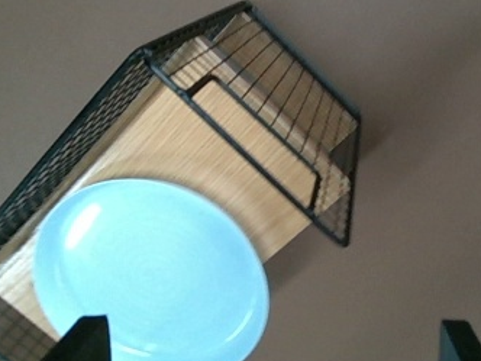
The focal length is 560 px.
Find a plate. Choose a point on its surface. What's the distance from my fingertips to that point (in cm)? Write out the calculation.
Where the fingertips would meet: pixel (281, 334), depth ≈ 16.4 cm
Plate: pixel (142, 251), depth ≈ 43.2 cm
Forward = object depth - fingertip depth = 43.2 - 16.4 = 26.8 cm
Right of the fingertips ≈ -12.5 cm
Down from the fingertips ≈ 3.4 cm
Total distance = √(forward² + right² + down²) = √(26.8² + (-12.5)² + 3.4²) = 29.8 cm
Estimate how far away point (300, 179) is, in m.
0.405
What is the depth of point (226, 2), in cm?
52.7
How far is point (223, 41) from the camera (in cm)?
47.8
